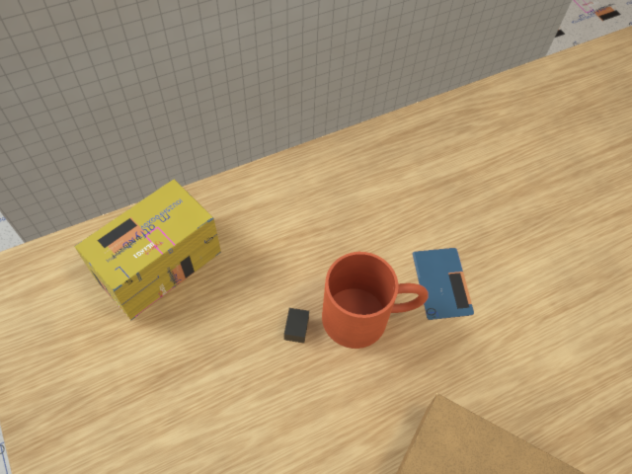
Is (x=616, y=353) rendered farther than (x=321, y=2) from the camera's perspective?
No

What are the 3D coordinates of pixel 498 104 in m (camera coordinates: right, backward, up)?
(0.250, -0.833, 0.182)

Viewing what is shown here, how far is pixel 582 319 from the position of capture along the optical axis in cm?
67.6

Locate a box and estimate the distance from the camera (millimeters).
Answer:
[151,248], 619 millimeters

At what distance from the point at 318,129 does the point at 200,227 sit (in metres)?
0.661

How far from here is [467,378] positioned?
25.15 inches

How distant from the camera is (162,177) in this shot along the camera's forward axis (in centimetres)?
114.9

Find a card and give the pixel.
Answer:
(442, 283)

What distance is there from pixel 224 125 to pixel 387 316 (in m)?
0.621

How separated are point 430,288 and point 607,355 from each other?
203 mm

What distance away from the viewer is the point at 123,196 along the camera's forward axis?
1.144 meters

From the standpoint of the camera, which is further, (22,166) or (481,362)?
(22,166)

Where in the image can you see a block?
(296, 325)

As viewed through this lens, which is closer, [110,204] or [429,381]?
[429,381]

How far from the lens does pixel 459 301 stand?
26.84 inches

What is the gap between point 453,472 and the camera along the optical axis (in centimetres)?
54.1

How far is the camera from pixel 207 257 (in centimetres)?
68.9

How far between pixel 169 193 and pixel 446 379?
0.352 m

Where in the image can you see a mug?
[363,295]

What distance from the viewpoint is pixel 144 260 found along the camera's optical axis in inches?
24.09

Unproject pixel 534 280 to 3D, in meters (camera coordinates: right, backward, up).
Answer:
(0.252, -0.699, -0.051)
